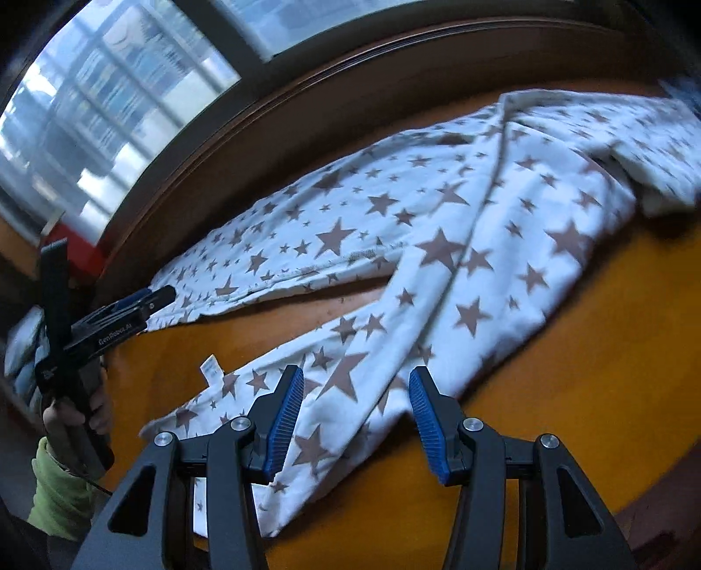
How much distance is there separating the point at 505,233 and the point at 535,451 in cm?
12.1

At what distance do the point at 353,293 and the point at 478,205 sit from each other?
10.9 centimetres

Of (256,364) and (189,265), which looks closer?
(256,364)

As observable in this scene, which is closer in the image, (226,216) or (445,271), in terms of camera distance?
(445,271)

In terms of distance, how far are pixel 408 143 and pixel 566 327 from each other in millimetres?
225

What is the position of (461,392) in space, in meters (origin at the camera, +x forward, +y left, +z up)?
(0.125, -0.057, -0.049)

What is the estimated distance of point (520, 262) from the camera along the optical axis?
132mm

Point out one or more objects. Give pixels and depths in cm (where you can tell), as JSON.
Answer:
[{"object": "small white label", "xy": [211, 371], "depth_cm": 23.6}, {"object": "green sleeve", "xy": [57, 496]}]

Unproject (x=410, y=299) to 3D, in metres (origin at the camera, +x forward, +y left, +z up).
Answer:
(0.150, -0.034, -0.001)

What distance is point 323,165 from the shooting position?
316 millimetres

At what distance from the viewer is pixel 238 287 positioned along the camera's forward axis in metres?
0.27

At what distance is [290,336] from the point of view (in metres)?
0.21

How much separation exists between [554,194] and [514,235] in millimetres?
45

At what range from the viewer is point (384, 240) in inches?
7.80

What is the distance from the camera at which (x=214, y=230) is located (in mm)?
384

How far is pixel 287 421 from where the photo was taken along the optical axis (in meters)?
0.09

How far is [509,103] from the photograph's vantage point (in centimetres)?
18.3

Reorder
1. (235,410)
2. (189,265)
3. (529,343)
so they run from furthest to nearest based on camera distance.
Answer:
(189,265)
(235,410)
(529,343)
